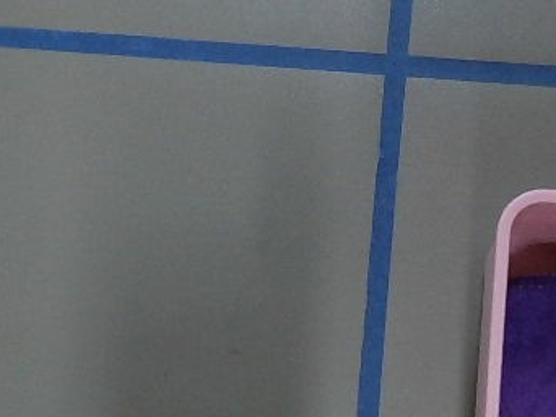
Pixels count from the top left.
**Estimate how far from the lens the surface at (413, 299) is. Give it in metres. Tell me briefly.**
In camera coordinates, the surface at (413, 299) has a depth of 0.34 m.

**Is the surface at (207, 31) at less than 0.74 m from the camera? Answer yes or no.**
yes

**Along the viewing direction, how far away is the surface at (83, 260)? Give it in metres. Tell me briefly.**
Seen from the camera, the surface at (83, 260) lies at a depth of 0.37 m.

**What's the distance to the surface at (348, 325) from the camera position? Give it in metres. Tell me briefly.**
The z-distance from the camera to the surface at (348, 325) is 0.34 m.

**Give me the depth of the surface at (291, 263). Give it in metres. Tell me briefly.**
Seen from the camera, the surface at (291, 263) lies at a depth of 0.35 m.

